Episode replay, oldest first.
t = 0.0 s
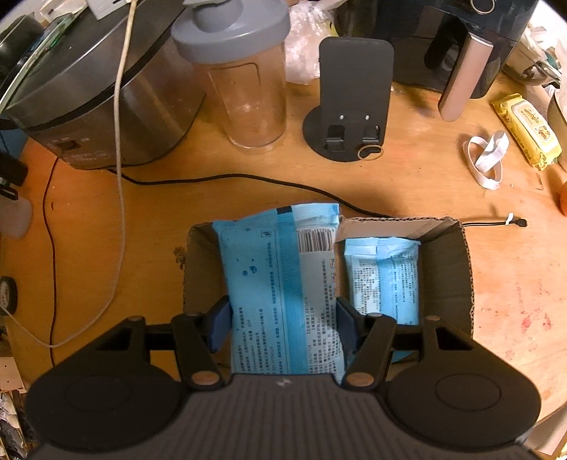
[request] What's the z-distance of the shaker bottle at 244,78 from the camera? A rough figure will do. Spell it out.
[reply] seventeen centimetres
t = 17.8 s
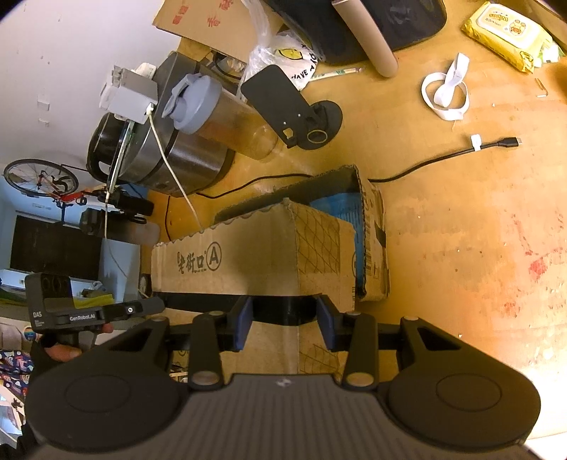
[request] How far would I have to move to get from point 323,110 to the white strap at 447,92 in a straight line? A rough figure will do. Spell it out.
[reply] twenty centimetres
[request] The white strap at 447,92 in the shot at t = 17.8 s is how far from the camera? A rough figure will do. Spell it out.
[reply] twenty-four centimetres
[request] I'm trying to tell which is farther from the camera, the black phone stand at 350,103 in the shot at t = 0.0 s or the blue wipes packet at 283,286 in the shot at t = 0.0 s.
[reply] the black phone stand
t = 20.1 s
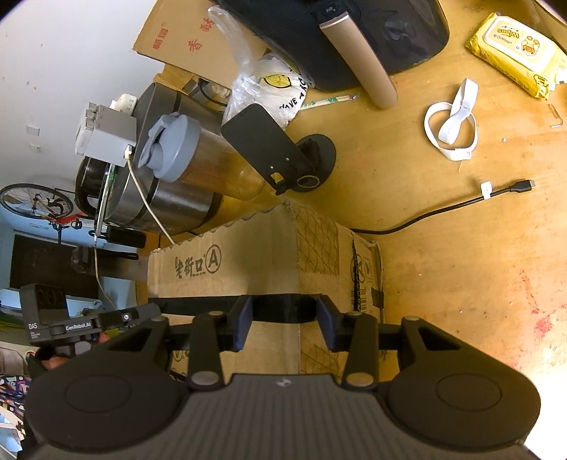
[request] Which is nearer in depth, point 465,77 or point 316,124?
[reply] point 465,77
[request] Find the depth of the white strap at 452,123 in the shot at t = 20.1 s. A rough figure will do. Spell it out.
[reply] twenty-two centimetres
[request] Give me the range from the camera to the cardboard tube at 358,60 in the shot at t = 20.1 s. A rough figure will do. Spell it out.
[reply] twenty-one centimetres
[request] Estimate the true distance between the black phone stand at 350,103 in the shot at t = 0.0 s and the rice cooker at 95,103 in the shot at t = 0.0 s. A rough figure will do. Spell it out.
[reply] twenty-two centimetres
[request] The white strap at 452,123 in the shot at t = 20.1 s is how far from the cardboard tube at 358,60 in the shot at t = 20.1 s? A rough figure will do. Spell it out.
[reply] twelve centimetres
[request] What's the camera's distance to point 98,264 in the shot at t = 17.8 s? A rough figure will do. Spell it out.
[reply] three hundred sixty-three centimetres
